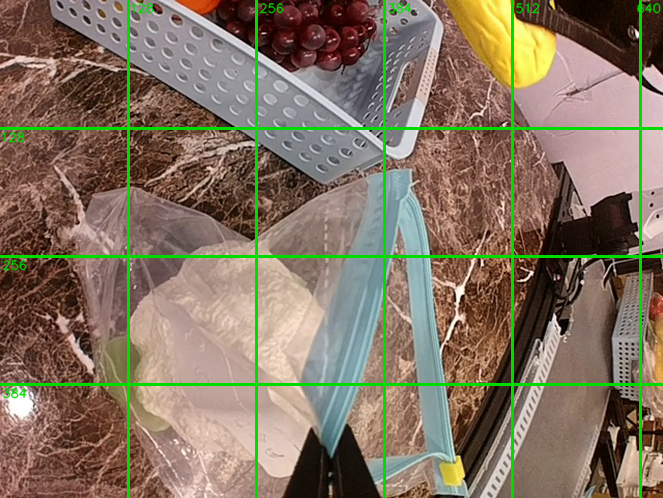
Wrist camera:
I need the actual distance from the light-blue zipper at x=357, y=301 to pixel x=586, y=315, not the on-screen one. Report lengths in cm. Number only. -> 68.3
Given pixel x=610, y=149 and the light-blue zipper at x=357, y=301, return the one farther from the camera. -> pixel x=610, y=149
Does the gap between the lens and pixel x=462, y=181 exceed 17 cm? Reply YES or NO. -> YES
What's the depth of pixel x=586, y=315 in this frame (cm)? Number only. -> 54.4
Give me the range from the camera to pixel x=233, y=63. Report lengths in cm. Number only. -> 18.4
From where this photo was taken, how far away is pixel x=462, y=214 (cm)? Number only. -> 36.8
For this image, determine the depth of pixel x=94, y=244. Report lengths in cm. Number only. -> 18.4
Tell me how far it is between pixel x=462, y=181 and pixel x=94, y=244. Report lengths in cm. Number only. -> 36.5
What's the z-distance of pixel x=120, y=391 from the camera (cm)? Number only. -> 17.1
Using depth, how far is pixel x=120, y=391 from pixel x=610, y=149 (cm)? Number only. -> 82.5
